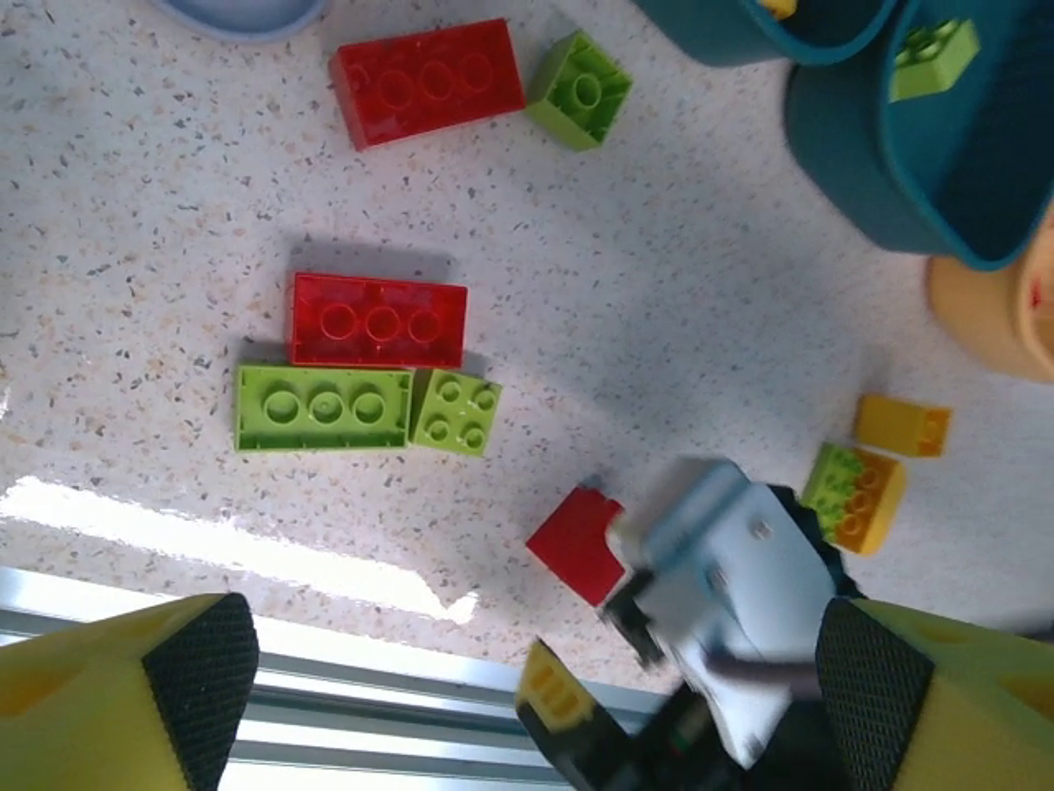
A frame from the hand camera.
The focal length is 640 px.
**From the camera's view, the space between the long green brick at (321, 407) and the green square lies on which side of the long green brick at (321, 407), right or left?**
right

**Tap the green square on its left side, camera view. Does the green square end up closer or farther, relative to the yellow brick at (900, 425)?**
closer

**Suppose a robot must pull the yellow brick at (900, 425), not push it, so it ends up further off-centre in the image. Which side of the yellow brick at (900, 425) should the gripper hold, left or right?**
right

